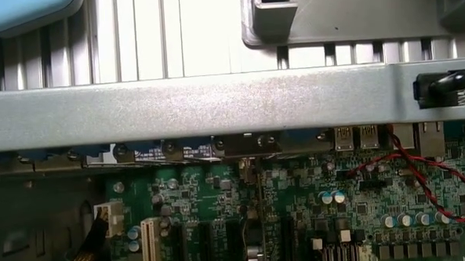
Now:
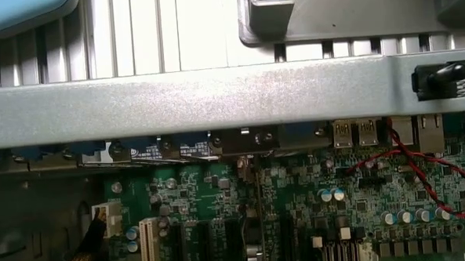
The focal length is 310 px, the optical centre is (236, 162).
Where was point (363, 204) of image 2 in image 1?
[363, 207]
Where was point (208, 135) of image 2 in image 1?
[212, 137]
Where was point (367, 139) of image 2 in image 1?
[368, 143]
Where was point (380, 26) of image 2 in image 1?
[383, 29]
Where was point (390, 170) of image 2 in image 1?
[391, 173]
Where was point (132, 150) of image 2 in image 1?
[136, 152]
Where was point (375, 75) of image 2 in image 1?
[377, 83]
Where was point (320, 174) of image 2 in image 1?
[321, 176]
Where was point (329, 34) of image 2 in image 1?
[332, 37]
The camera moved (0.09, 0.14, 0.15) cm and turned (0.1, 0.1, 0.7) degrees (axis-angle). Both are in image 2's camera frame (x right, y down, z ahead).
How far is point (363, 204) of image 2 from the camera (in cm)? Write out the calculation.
In image 1: (363, 207)
Lens distortion: small
Corrected for the turn = (363, 207) rotated by (-0.1, -0.1, -0.7) degrees = (363, 206)
Parallax in y = 206 - 204 = 2 px, too small to triangulate
Depth by eye: about 23.1 cm
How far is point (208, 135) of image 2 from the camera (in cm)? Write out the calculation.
In image 1: (212, 137)
Lens distortion: small
Corrected for the turn = (212, 137) rotated by (-0.1, -0.1, -0.7) degrees = (211, 138)
Parallax in x = 211 - 208 = 3 px, too small to triangulate
Depth by eye: about 12.2 cm
